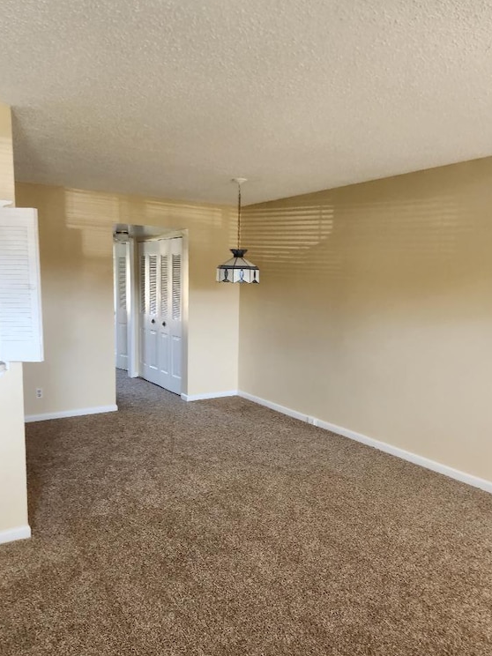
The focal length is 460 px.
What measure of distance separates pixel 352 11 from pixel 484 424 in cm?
308

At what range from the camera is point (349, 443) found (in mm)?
4592

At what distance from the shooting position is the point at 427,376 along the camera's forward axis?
13.0 feet

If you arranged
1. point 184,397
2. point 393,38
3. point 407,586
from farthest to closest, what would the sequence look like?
point 184,397 > point 407,586 > point 393,38

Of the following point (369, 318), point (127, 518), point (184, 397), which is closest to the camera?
point (127, 518)

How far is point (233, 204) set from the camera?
19.9 ft

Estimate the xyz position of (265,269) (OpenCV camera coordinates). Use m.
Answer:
(0.25, -0.74, 5.83)

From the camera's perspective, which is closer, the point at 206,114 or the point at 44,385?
the point at 206,114

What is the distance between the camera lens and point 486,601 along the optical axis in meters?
2.33

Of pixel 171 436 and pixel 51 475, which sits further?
pixel 171 436

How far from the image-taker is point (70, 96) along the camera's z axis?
2452 millimetres

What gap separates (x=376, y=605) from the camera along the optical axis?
228cm

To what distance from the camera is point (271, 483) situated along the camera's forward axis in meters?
3.65

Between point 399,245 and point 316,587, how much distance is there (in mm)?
2944

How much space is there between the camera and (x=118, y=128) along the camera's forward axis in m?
2.95

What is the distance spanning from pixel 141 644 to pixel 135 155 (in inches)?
127

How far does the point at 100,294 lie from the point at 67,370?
37.7 inches

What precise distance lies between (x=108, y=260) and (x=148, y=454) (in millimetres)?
2424

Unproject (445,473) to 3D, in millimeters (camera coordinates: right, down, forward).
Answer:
(1692, 1238, 3852)

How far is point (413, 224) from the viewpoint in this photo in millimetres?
4049

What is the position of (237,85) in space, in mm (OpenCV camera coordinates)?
(-42, -1196, 2293)

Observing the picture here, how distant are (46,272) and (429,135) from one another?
13.2ft
